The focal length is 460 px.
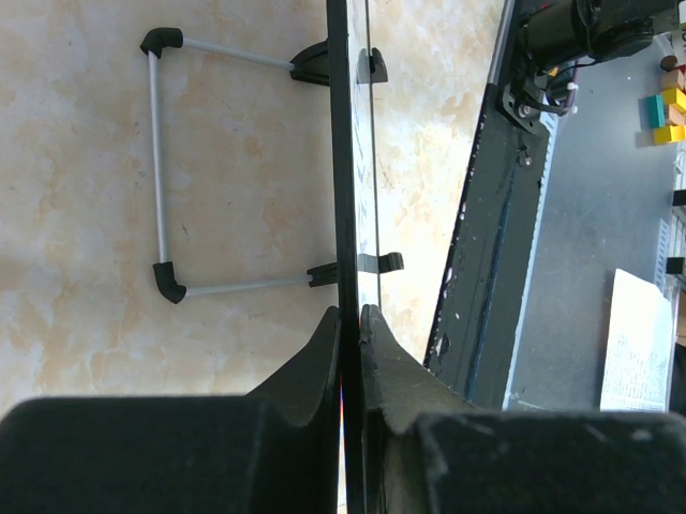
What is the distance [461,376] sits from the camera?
42.9 centimetres

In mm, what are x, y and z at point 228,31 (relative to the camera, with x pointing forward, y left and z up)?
(298, 73, 145)

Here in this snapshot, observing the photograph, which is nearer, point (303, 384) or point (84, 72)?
point (303, 384)

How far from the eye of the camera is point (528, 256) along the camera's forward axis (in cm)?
49.9

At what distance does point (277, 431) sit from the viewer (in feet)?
0.109

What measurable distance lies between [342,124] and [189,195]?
0.177m

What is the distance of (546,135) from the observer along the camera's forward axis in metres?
0.528

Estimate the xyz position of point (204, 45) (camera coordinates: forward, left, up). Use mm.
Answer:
(286, 85, 131)

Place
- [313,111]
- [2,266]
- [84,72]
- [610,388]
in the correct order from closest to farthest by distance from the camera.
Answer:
[2,266] → [84,72] → [313,111] → [610,388]

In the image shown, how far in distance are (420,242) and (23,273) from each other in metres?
0.285

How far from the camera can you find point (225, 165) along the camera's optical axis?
0.294m

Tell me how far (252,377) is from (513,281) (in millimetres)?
303

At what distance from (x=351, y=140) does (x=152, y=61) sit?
0.642ft

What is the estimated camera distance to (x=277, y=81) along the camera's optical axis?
319 mm

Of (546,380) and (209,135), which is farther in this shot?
(546,380)

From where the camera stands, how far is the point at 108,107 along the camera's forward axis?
0.835ft

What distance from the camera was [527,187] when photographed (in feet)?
1.648

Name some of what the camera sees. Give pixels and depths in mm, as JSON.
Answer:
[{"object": "whiteboard", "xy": [346, 161], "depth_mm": 129}]
